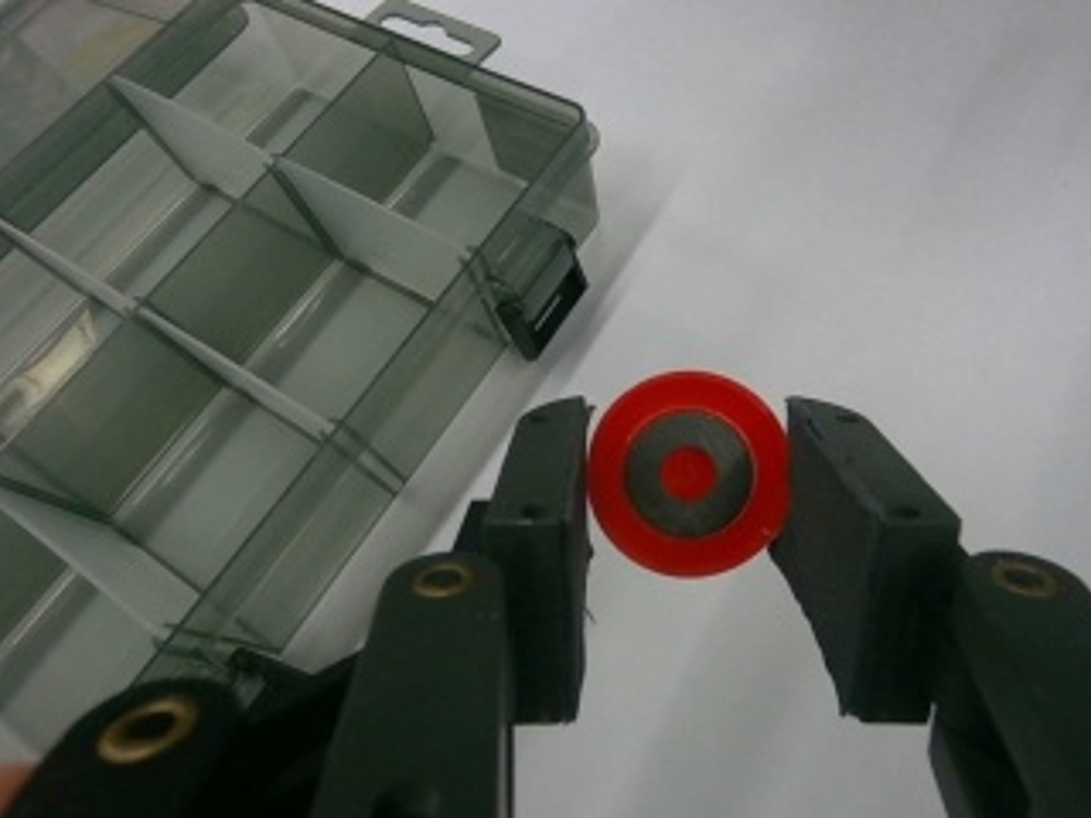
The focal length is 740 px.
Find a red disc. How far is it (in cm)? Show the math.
Pixel: (673, 393)
Edges: (688, 373), (688, 574)
Size in pixels = 574 - 373 = 201 px
Actual size ≈ 2.5 cm
Distance = focal length × actual size / size in pixels = 740 × 2.5 / 201 = 9.2 cm
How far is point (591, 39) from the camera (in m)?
0.251
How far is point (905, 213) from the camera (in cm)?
21.0
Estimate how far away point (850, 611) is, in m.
0.076
